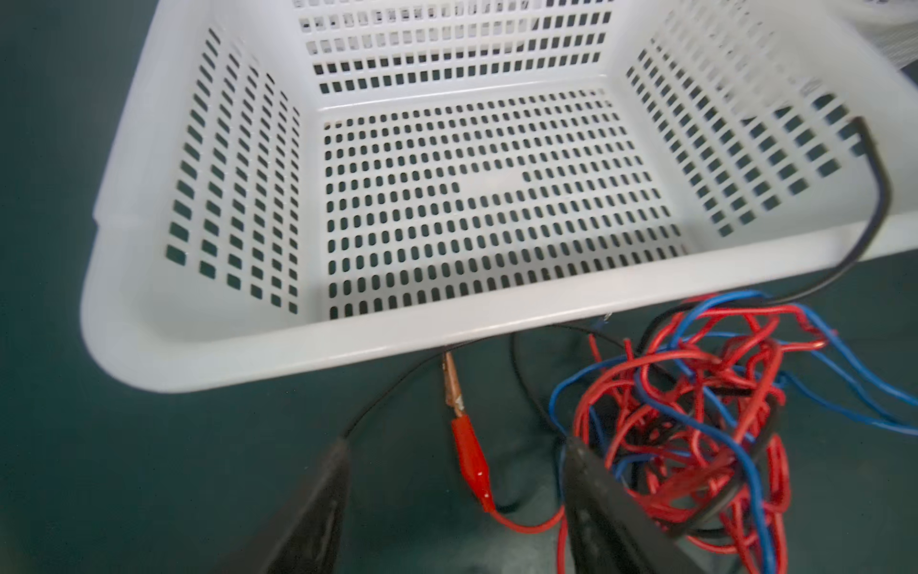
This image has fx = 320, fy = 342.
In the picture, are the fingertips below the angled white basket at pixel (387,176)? yes
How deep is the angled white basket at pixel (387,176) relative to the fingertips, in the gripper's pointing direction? about 7.7 in
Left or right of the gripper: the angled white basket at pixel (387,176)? left
